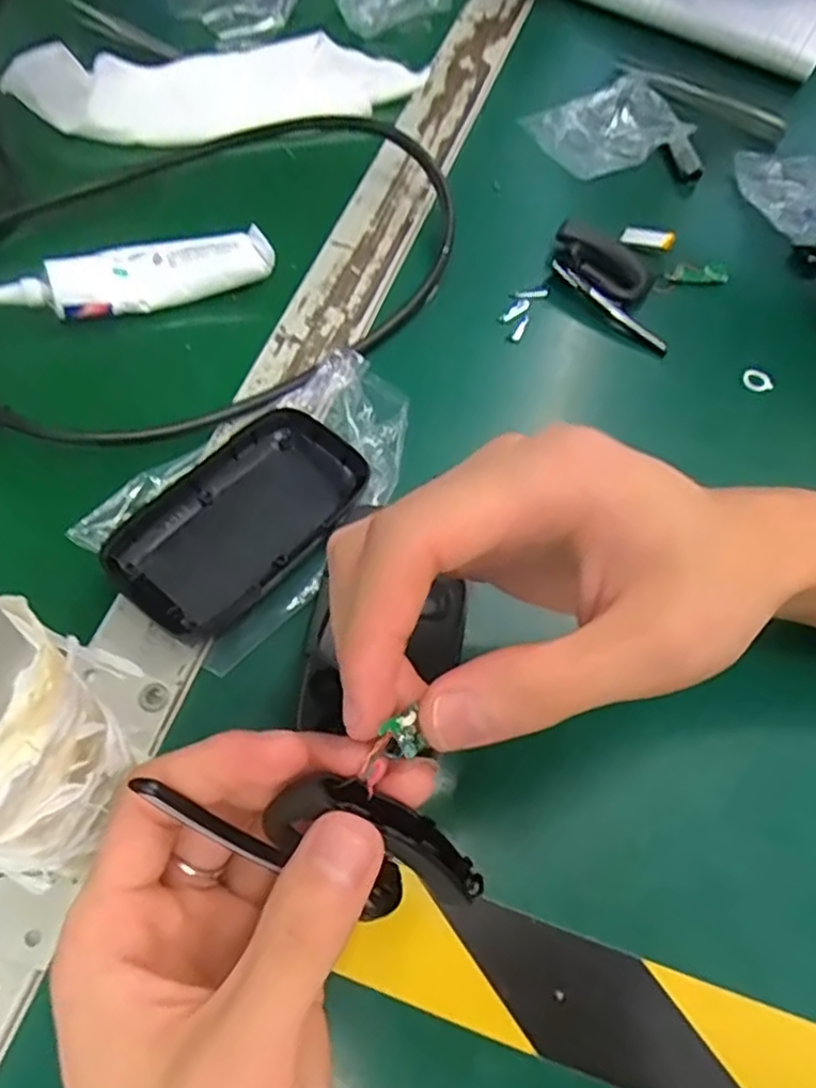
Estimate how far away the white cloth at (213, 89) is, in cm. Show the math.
Edge pixels: (1, 92), (428, 74)
Physical span ≈ 24.9 cm
Span in pixels = √((428 − 1)² + (92 − 74)²) = 427 px
Focal length ≈ 700 px
Distance = focal length × physical span / span in pixels = 700 × 24.9 / 427 = 40.8 cm
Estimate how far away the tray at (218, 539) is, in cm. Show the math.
Edge pixels: (140, 611), (335, 433)
Physical span ≈ 10.6 cm
Span in pixels = √((335 − 140)² + (611 − 433)²) = 264 px
Distance = focal length × physical span / span in pixels = 700 × 10.6 / 264 = 28.1 cm
